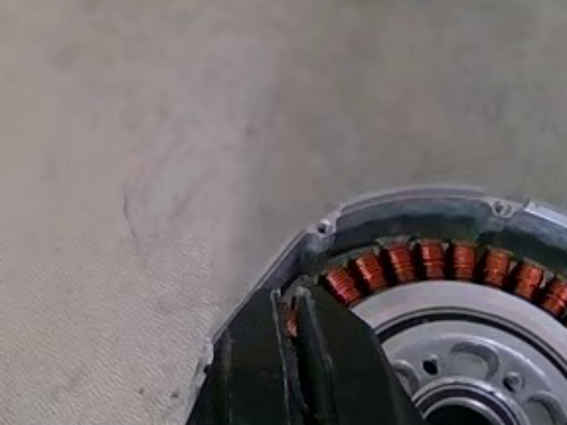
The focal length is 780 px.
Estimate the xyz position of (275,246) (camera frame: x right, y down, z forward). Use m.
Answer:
(-0.002, 0.007, 0.170)

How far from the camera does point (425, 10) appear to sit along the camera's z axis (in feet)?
0.665

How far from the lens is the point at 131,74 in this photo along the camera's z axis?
18.8 centimetres

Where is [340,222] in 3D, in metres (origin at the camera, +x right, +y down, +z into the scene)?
(0.010, 0.002, 0.144)

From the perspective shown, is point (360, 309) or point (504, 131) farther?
point (504, 131)

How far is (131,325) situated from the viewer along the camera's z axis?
15.9 centimetres

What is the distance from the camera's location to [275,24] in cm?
19.7

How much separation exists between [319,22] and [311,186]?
0.156 ft

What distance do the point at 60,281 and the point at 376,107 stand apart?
0.084m

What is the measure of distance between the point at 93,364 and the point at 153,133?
0.056 meters

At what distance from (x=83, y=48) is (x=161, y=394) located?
8.9cm

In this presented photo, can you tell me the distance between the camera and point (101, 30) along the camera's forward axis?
0.193 metres

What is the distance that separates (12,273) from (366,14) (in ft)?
0.357

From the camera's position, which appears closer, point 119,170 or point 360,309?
point 360,309

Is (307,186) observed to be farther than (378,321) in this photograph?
Yes

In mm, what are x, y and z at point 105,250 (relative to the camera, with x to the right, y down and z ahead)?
(-39, 8, 167)

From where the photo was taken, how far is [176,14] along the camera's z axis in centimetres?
19.6

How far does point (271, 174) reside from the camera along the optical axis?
17.8 cm

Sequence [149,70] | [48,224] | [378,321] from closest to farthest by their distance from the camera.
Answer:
[378,321] → [48,224] → [149,70]

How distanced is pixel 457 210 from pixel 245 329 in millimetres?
70

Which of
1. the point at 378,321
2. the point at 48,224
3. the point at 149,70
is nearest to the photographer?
the point at 378,321

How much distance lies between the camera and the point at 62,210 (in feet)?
0.557

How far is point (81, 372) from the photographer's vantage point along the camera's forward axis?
6.07 inches
